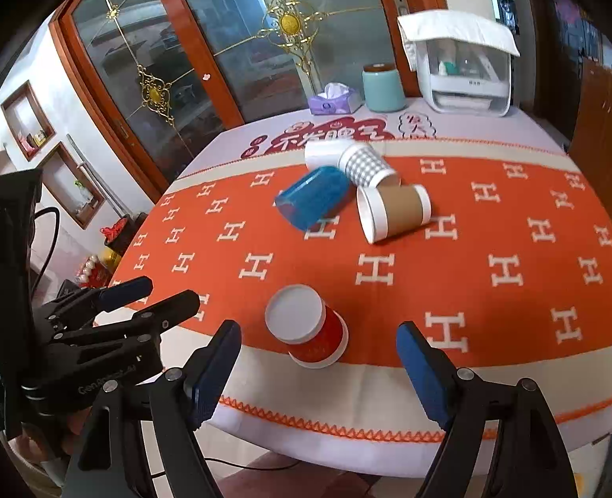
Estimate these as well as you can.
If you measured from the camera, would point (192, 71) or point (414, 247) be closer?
Point (414, 247)
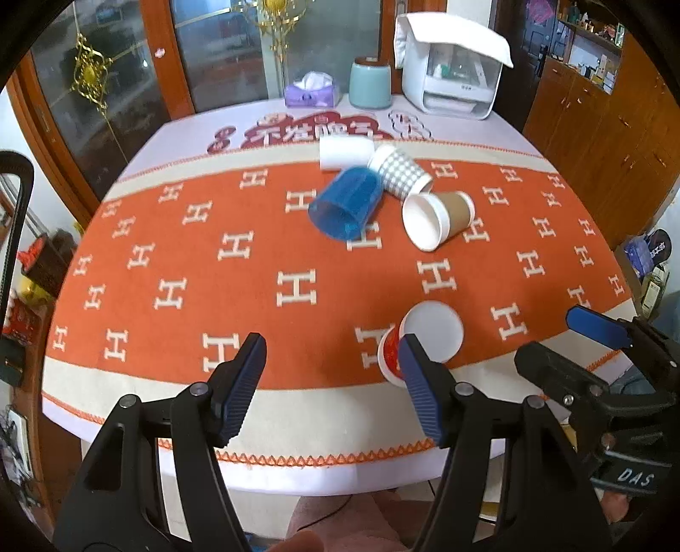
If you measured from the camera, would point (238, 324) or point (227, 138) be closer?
Point (238, 324)
